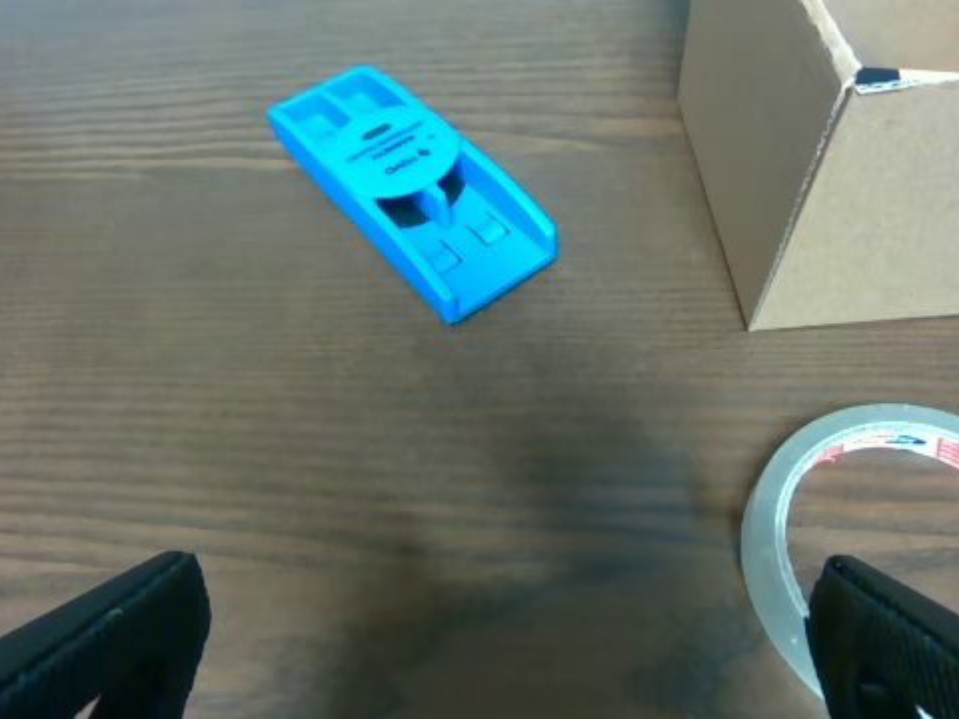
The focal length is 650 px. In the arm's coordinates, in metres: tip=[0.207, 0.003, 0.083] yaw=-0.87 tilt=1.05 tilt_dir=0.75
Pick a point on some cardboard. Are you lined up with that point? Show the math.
Cardboard: at (922, 196)
Spot straight below the gripper: (522, 682)
Gap right in the image ≈ 0.112 m
Gap up in the image ≈ 0.111 m
Image right, in the arm's axes = (cos(yaw), sin(yaw)) = (cos(-0.87), sin(-0.87)) = (0.645, -0.764)
Image up, in the arm's axes = (-sin(yaw), cos(yaw)) = (0.764, 0.645)
Move = gap right × image right + gap up × image up = 0.112 × (0.645, -0.764) + 0.111 × (0.764, 0.645) = (0.157, -0.014) m
Target = tip + move = (0.207, 0.003) + (0.157, -0.014) = (0.364, -0.011) m
Distance to move = √(0.157² + (-0.014)²) = 0.158 m
Lined up (within 0.02 m)? 0.158 ≥ 0.02, so no
